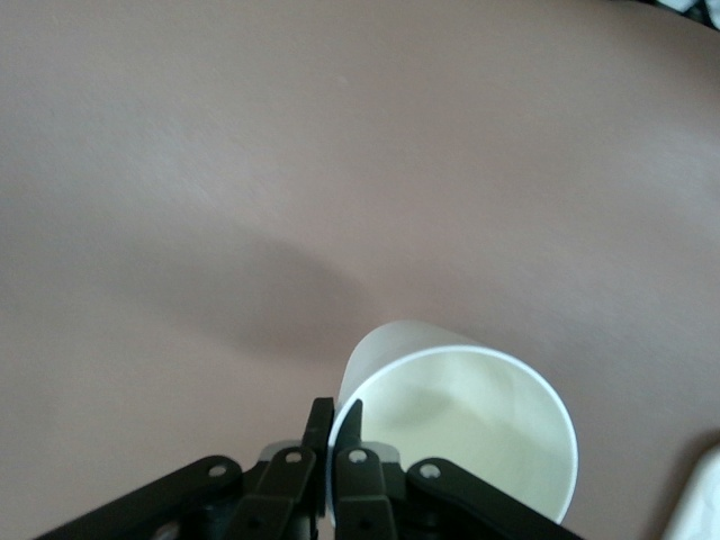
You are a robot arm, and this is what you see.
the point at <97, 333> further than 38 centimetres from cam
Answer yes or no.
no
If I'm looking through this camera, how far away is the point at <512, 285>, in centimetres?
around 28.0 centimetres
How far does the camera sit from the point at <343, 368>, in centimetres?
around 28.3 centimetres
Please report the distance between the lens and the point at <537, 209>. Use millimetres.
around 276 millimetres
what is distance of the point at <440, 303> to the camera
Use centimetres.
around 28.0 centimetres
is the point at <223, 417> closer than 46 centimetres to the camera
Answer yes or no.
yes
